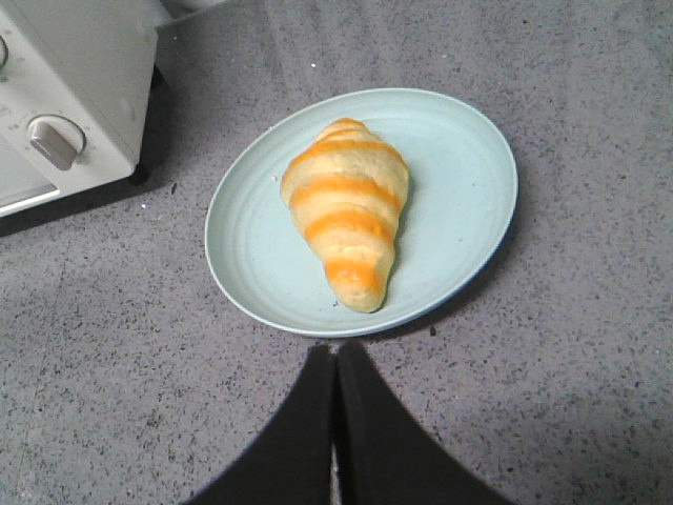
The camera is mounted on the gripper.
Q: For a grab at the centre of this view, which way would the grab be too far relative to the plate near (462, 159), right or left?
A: left
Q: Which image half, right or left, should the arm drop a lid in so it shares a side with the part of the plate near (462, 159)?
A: right
